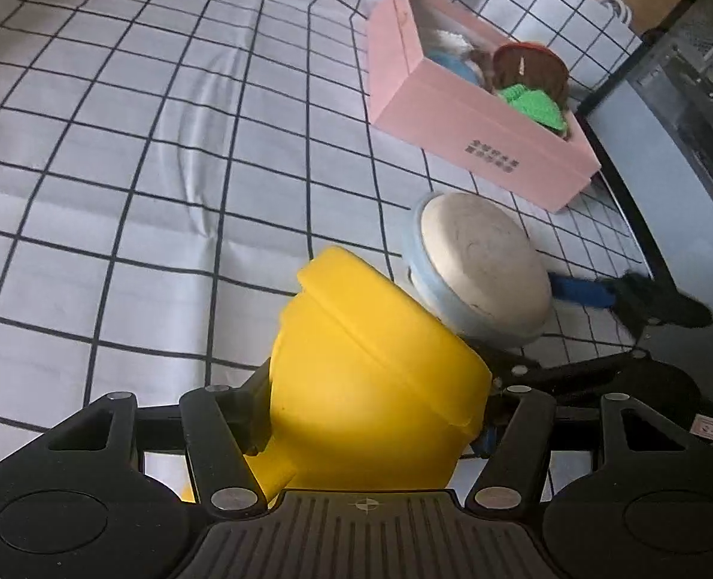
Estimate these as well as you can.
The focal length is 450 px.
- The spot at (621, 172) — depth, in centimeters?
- 45.0 centimeters
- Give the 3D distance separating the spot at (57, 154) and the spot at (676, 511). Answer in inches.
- 10.1 inches
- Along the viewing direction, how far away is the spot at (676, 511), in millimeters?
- 50 millimeters
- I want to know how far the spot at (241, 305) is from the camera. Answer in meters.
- 0.195 meters
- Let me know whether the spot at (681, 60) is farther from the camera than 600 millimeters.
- no
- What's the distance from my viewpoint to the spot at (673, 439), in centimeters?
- 6.8 centimeters
